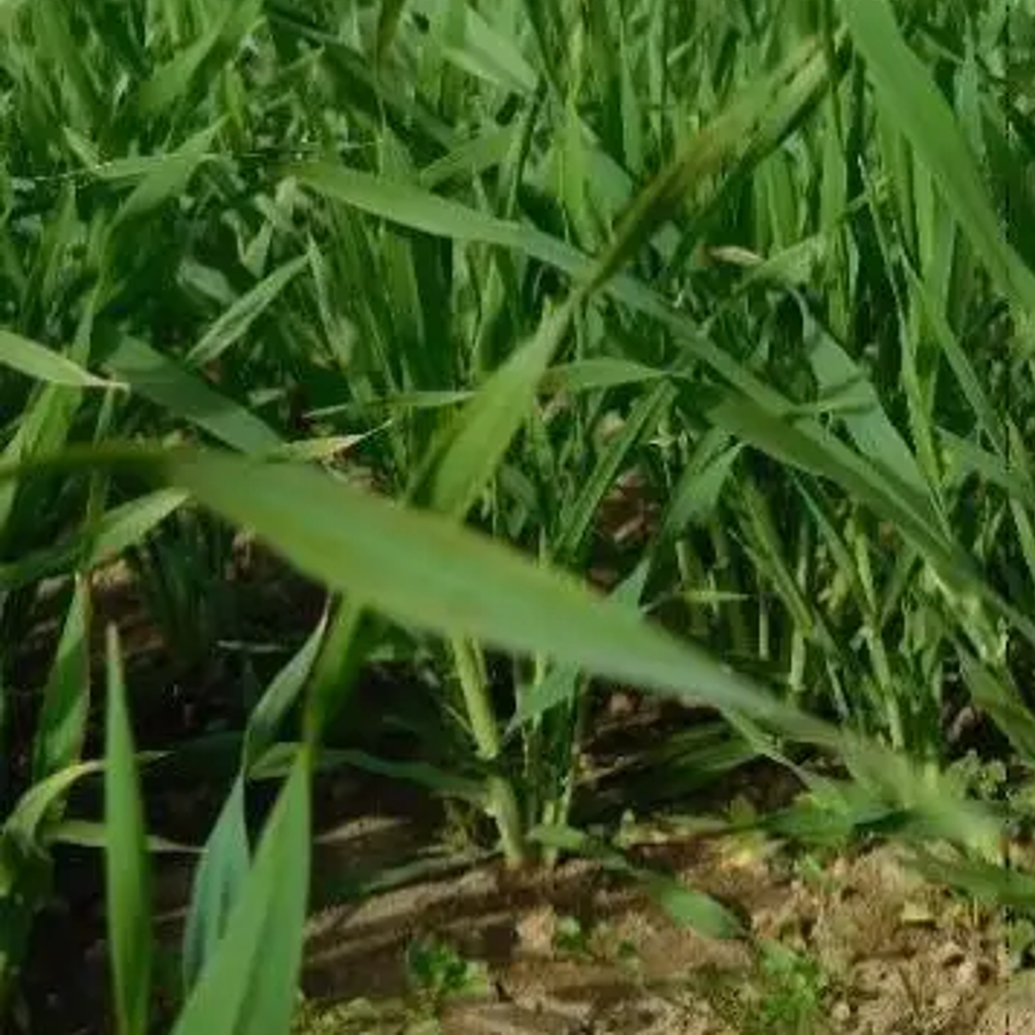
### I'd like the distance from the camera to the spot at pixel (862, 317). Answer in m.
1.969 meters.

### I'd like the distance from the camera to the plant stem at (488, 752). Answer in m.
1.940 meters.

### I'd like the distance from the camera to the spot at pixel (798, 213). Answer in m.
1.967 meters.

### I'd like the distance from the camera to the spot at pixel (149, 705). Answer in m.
2.060 meters.

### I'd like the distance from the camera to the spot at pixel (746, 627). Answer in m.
2.028 meters.

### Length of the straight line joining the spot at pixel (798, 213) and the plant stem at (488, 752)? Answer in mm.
Straight line: 348 millimeters.

